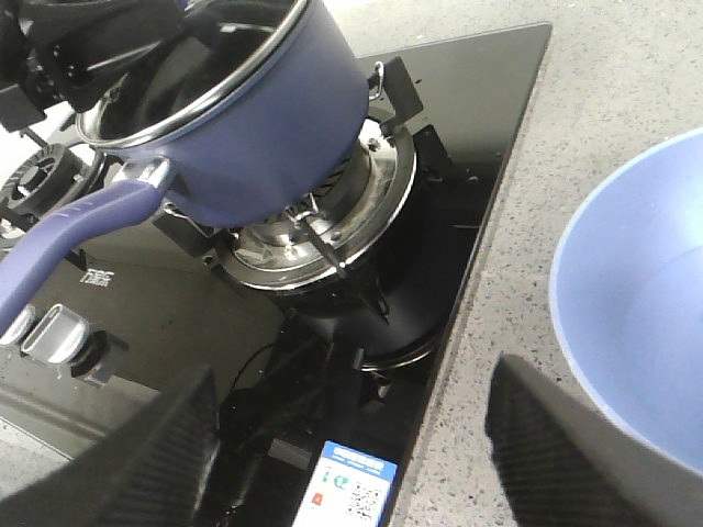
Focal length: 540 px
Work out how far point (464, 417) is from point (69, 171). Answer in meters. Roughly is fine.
~0.57 m
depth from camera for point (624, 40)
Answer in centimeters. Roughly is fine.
~38 cm
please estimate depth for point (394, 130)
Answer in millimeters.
~410 mm
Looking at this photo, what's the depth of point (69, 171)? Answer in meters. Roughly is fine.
~0.64 m
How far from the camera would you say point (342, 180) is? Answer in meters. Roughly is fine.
~0.36 m
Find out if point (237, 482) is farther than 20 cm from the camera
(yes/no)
yes
